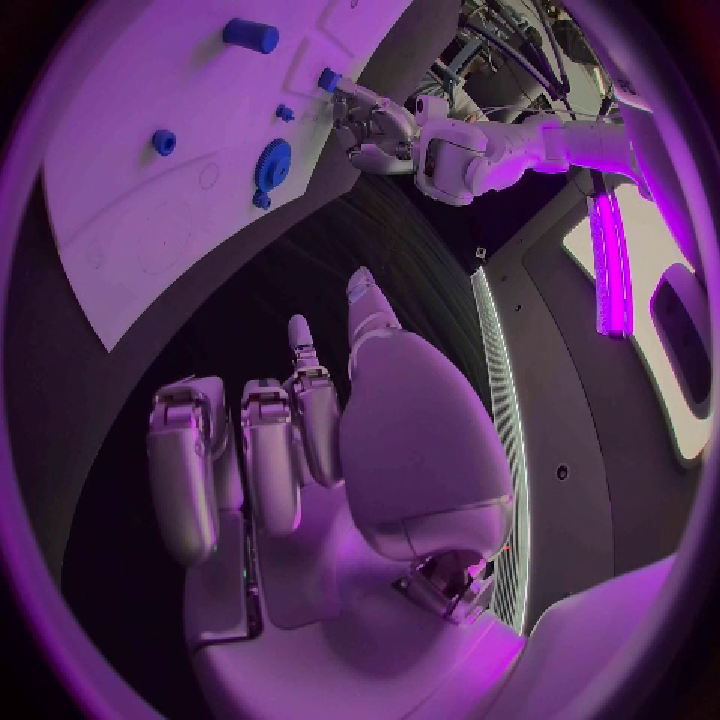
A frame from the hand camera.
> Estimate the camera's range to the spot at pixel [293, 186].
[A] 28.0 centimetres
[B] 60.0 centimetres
[A] 28.0 centimetres
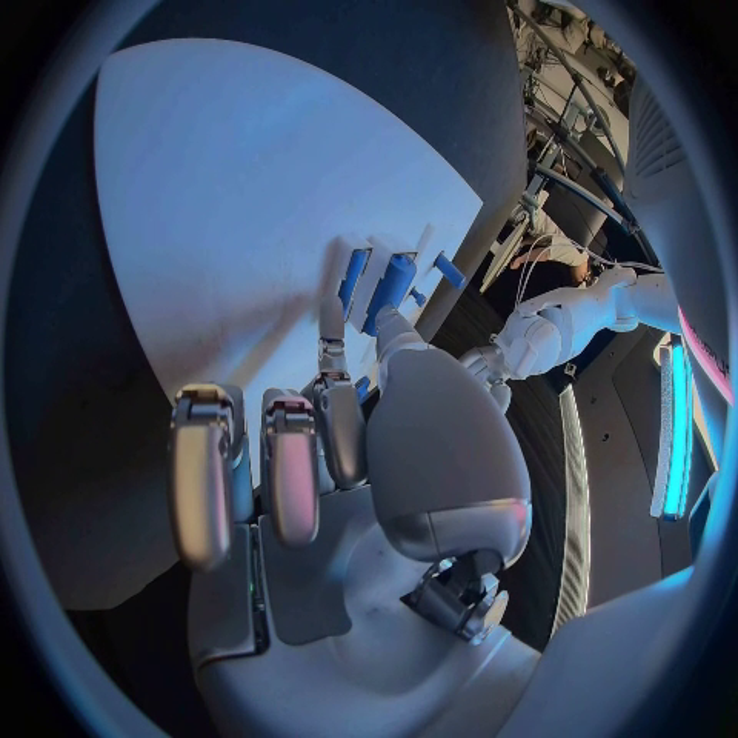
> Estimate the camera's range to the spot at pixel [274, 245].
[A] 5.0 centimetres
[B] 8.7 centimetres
[B] 8.7 centimetres
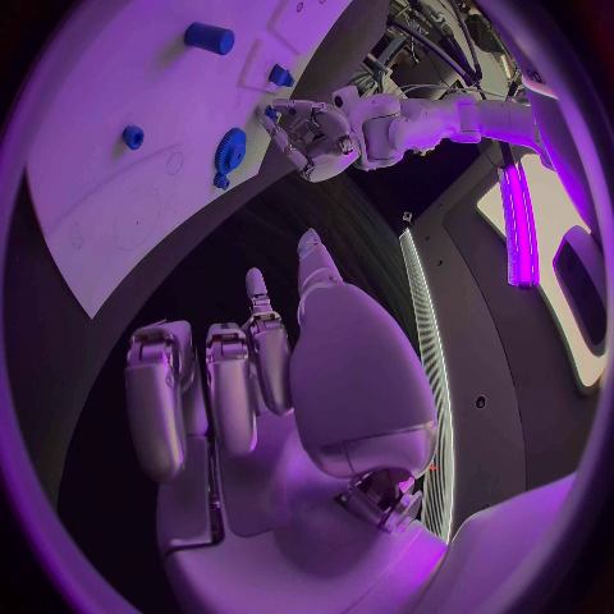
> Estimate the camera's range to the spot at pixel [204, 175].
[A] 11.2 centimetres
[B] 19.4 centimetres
[B] 19.4 centimetres
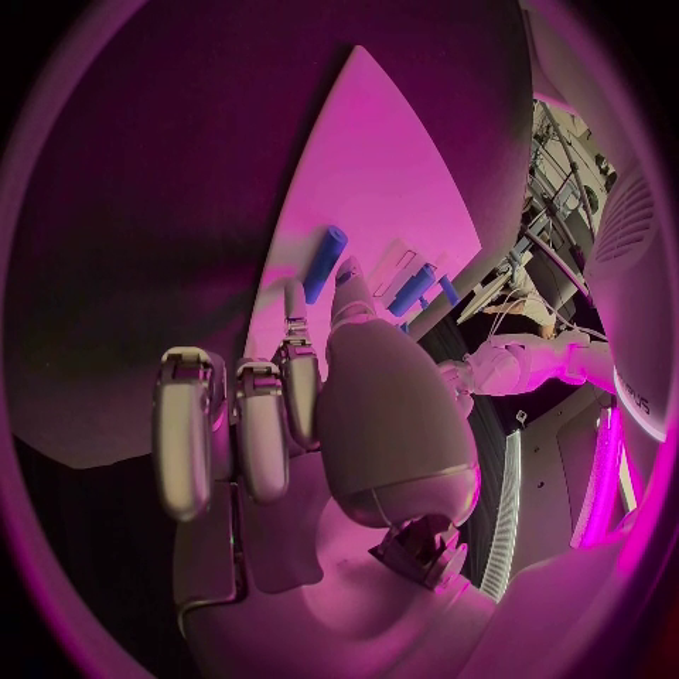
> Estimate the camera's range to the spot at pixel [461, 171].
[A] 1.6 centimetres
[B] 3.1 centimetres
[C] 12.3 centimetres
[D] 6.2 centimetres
[C] 12.3 centimetres
